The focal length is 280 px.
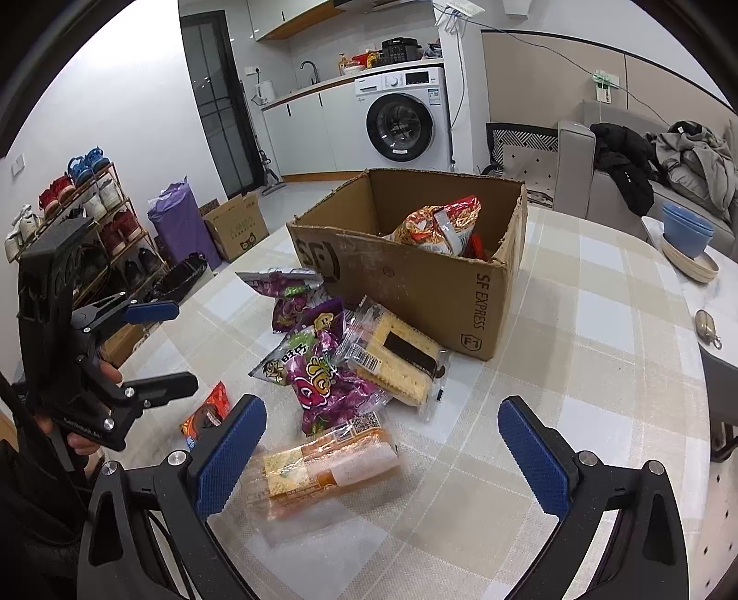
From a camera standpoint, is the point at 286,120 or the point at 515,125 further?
the point at 286,120

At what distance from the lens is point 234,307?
401 mm

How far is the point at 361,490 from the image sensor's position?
0.205 meters

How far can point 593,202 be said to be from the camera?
3.935ft

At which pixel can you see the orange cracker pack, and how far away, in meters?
(323,466), 0.187 meters

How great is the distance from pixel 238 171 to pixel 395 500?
3844 mm

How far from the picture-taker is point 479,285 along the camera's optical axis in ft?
0.712

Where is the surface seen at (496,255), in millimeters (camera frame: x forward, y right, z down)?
(198, 86, -48)

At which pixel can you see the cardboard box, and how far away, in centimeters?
(415, 277), 24.9 centimeters

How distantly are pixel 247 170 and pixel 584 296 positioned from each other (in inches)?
152.02

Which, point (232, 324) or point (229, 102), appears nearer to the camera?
point (232, 324)

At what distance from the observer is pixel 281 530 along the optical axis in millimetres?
181

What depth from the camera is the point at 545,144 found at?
72.41 inches

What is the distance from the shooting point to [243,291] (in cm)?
42.5

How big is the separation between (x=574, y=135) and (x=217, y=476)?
5.810 ft

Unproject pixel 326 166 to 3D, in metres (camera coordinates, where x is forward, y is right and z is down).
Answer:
(2.733, -0.610, -1.675)

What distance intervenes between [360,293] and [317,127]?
2977 mm

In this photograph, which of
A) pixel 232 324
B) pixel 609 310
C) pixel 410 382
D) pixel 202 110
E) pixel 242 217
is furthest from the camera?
pixel 202 110

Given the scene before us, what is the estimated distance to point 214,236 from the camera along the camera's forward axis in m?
1.684
